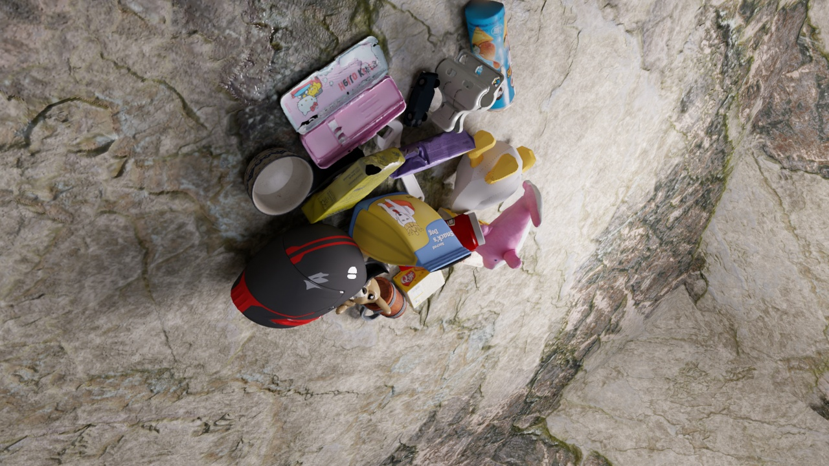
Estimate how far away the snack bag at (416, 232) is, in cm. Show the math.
Edges: (348, 229), (470, 251)
Real size across the view ≈ 24.9 cm
Size in the image = √((470 − 348)² + (251 − 229)²) = 124 px
Focal length ≈ 590 px
Depth = focal length × real size ÷ size in the image = 590 × 24.9 ÷ 124 = 118.5 cm
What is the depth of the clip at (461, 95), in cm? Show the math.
Edges: (484, 61), (435, 125)
Real size across the view ≈ 15.1 cm
Size in the image = √((484 − 435)² + (125 − 61)²) = 81 px
Depth = focal length × real size ÷ size in the image = 590 × 15.1 ÷ 81 = 110.0 cm
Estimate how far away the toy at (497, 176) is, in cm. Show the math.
Edges: (490, 133), (452, 211)
Real size across the view ≈ 19.7 cm
Size in the image = √((490 − 452)² + (211 − 133)²) = 87 px
Depth = focal length × real size ÷ size in the image = 590 × 19.7 ÷ 87 = 133.6 cm
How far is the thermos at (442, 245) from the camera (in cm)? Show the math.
Edges: (415, 254), (482, 232)
Real size across the view ≈ 16.0 cm
Size in the image = √((482 − 415)² + (254 − 232)²) = 71 px
Depth = focal length × real size ÷ size in the image = 590 × 16.0 ÷ 71 = 133.0 cm
